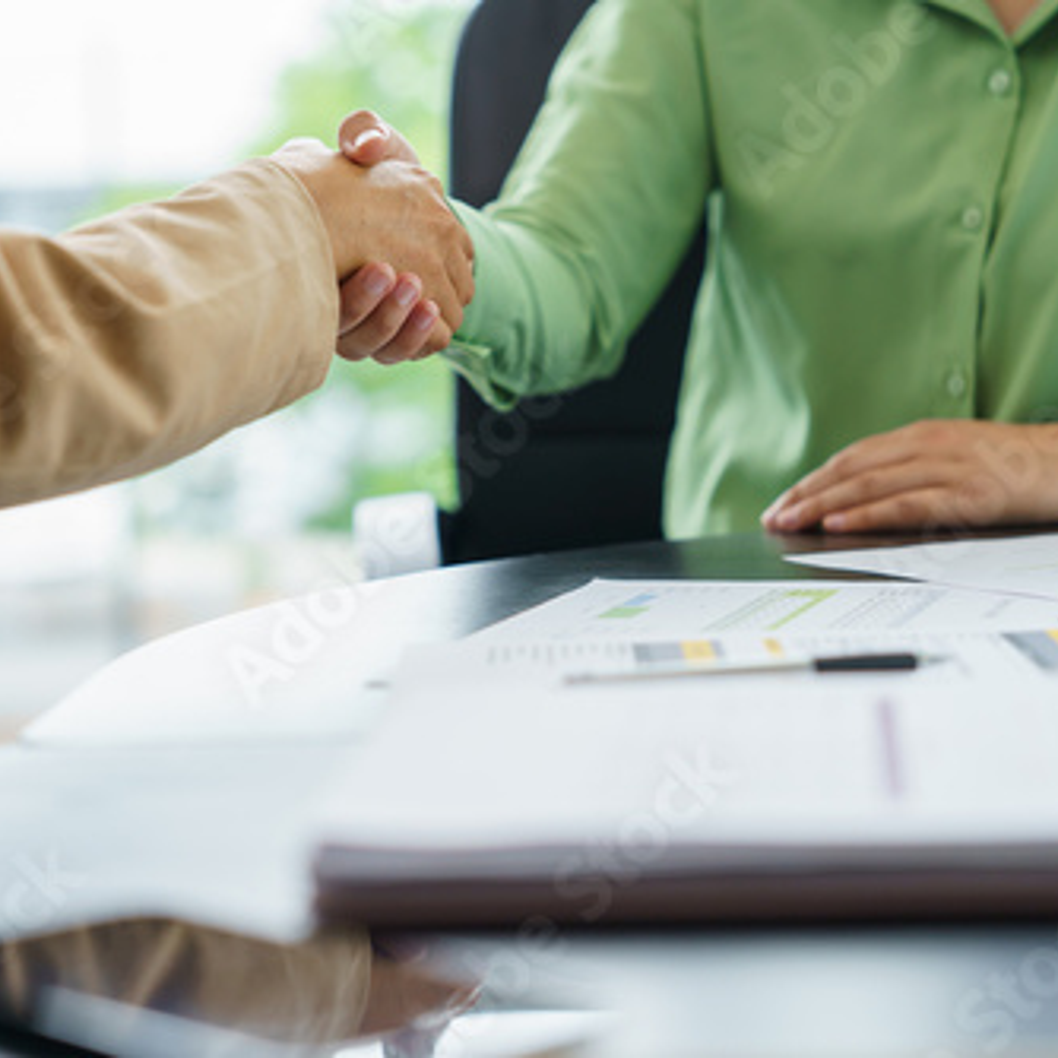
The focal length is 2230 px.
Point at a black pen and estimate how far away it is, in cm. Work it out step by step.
Pixel: (764, 666)
Edge pixels: (565, 679), (939, 657)
Size in pixels = √((939 − 565)² + (679 − 657)²) = 375 px
Physical size ≈ 13.7 cm
Depth = focal length × physical size ÷ size in pixels = 2230 × 13.7 ÷ 375 = 81.5 cm
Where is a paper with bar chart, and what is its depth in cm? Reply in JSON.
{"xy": [758, 606], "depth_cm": 95.5}
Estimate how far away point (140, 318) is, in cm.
87.1
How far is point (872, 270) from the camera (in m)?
1.423
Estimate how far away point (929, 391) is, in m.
1.416
